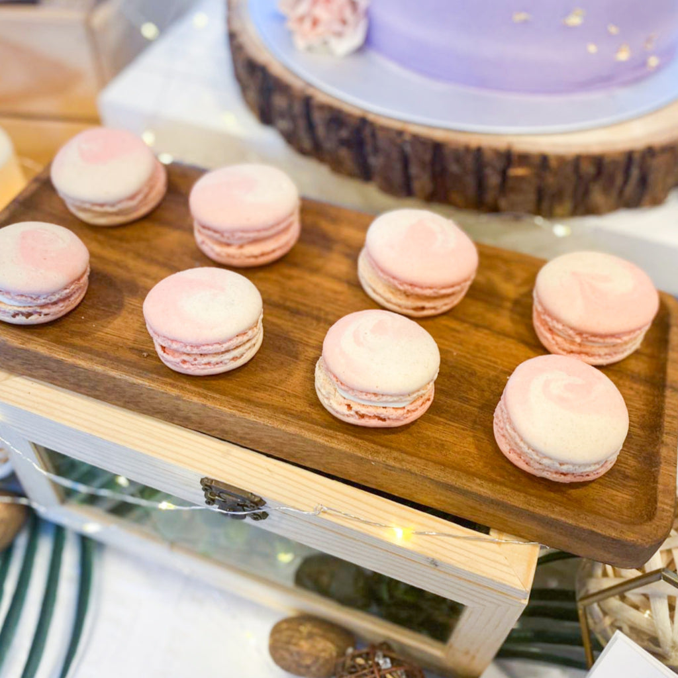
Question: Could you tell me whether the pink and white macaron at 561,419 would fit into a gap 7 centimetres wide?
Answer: yes

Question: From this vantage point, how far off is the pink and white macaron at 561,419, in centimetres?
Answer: 36.5 centimetres

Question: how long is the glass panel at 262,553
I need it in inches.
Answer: 7.1 inches

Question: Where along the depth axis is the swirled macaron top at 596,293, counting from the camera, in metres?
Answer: 0.403 metres

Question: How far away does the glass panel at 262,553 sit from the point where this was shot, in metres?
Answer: 0.445 metres

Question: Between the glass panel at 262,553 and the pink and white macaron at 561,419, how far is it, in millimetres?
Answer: 146 millimetres

